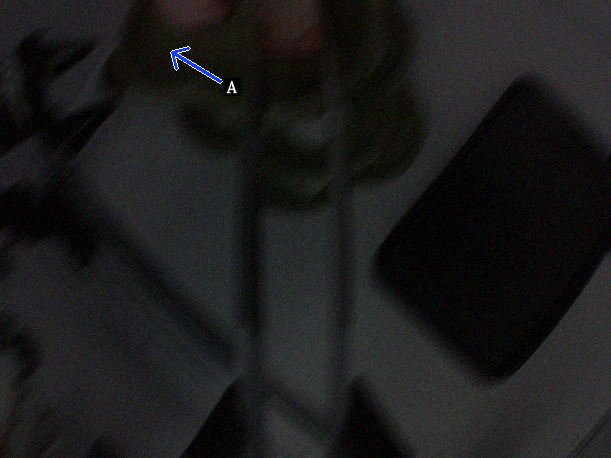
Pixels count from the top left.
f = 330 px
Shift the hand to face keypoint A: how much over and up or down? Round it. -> left 8 centimetres, up 11 centimetres
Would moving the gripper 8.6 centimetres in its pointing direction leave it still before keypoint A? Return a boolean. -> true
